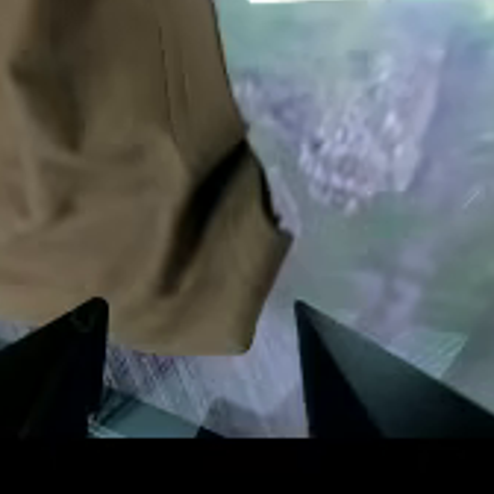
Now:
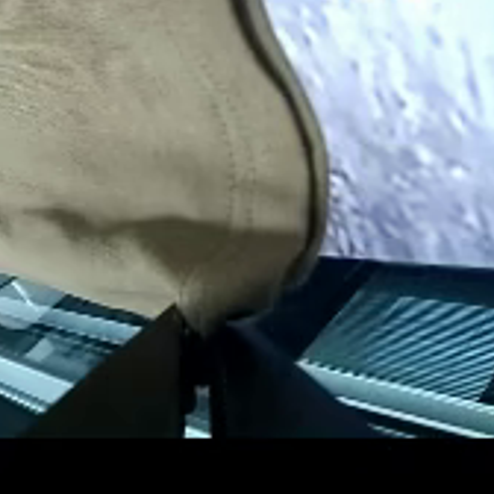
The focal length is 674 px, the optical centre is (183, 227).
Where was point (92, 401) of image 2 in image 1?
on the gripper
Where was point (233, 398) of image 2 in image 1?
on the gripper
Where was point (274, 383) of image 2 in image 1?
on the gripper
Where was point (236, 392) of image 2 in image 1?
on the gripper
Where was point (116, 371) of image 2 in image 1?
on the gripper
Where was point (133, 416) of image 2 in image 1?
on the gripper
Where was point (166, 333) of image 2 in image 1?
on the gripper
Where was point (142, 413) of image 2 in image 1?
on the gripper
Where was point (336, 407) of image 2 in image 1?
on the gripper
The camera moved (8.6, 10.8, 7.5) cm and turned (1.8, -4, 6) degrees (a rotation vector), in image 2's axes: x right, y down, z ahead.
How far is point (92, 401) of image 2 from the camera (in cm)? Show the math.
Same point in image 1: it moves with the camera, so can't triangulate
Depth by eye ≈ 13.1 cm
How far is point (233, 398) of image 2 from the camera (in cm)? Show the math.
Same point in image 1: it moves with the camera, so can't triangulate
Depth by eye ≈ 13.7 cm
